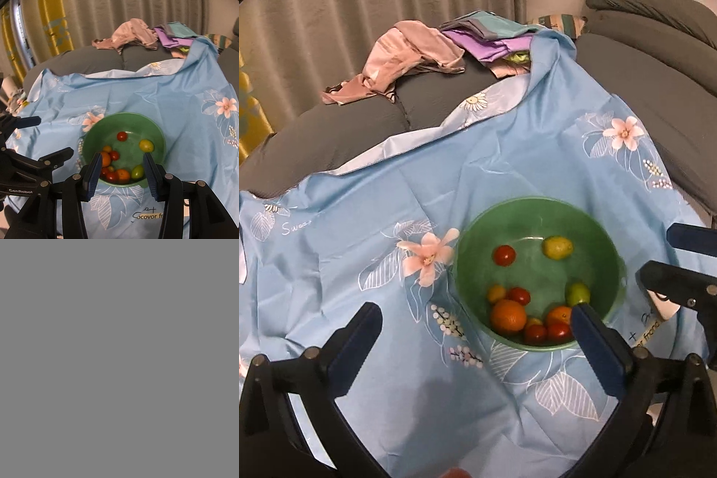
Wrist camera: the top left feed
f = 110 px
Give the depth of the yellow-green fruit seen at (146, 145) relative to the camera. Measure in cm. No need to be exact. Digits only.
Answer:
30
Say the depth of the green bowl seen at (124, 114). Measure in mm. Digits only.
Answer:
329
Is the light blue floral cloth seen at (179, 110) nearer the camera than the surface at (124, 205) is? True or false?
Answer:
false
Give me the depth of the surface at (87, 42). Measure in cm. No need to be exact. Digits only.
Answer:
81
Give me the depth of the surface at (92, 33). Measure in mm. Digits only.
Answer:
769
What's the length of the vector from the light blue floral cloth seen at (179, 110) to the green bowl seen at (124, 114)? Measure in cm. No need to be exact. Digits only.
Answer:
25
